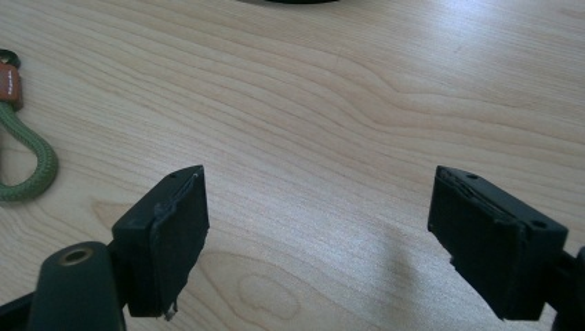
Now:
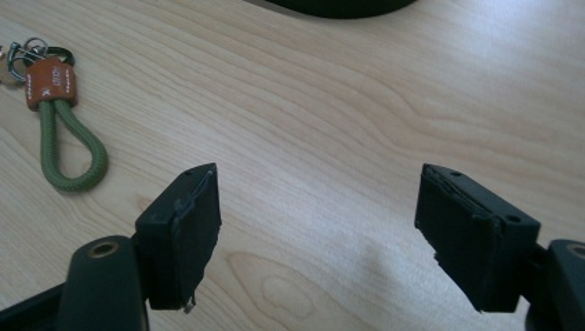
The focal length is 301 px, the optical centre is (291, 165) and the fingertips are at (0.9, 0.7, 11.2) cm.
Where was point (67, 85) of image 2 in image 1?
[9, 87]
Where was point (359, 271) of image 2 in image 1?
[350, 260]
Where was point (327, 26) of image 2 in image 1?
[295, 12]
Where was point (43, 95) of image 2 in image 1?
out of view
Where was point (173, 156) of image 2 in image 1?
[132, 153]
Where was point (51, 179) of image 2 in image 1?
out of view
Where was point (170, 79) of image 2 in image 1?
[128, 74]
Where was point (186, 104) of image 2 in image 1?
[147, 98]
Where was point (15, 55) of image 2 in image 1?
out of view
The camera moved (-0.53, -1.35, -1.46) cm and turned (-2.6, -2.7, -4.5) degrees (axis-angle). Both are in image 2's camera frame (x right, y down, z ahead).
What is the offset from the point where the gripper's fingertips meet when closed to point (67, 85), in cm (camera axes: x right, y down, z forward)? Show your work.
Same point in image 1: (9, 87)
Lens distortion: small
With the camera's turn undone = (9, 87) rotated by (2.6, 2.7, 4.5) degrees = (38, 55)
Parallax in y = 55 - 85 = -30 px
Pixels from centre = 55 - 165 = -110 px
Depth = (focal length · move down - pixels from centre · move ahead) / parallax = (301 · (-1.35) - (-110) · (-1.46)) / (-30) = (-406.35 - 160.6) / (-30) = -566.95 / (-30) = 18.9 cm
Right of the camera ≈ -14.3 cm
Down from the camera ≈ -5.1 cm
Offset = (right, down, depth) - fingertips = (-14.3, -5.1, 18.9) - (0.9, 0.7, 11.2) = (-15.2, -5.8, 7.7) cm
Between the fingers? no
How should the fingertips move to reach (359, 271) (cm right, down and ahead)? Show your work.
Same point in image 1: (350, 260)
Lens distortion: small
With the camera's turn undone = (350, 260) rotated by (2.6, 2.7, 4.5) degrees = (357, 251)
Parallax in y = 251 - 271 = -20 px
Pixels from centre = 251 - 165 = 86 px
Depth = (focal length · move down - pixels from centre · move ahead) / parallax = (301 · (-1.35) - 86 · (-1.46)) / (-20) = (-406.35 - (-125.56)) / (-20) = -280.79 / (-20) = 14.0 cm
Right of the camera = (x - centre x) · depth / focal length = (359 - 291) · 14.0 / 301 = 3.2 cm
Down from the camera = (y - centre y) · depth / focal length = (271 - 165) · 14.0 / 301 = 4.9 cm
Offset = (right, down, depth) - fingertips = (3.2, 4.9, 14.0) - (0.9, 0.7, 11.2) = (2.3, 4.2, 2.8) cm
Between the fingers? no
